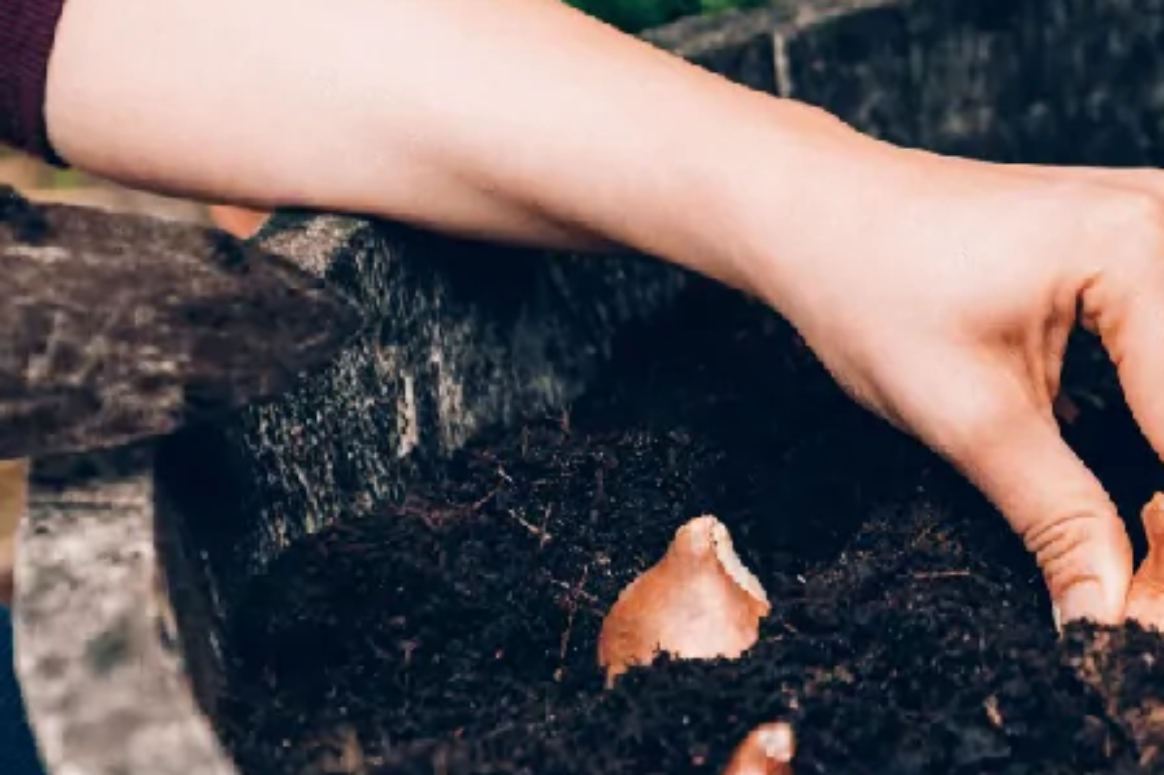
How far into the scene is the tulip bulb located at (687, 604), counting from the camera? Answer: I'd say 0.770 metres.
